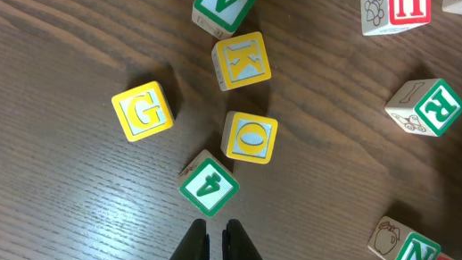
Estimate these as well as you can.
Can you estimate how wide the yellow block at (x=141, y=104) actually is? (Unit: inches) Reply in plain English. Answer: Best guess: 1.2 inches.
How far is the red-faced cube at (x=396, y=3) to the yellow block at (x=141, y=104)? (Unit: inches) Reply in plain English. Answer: approx 7.0 inches
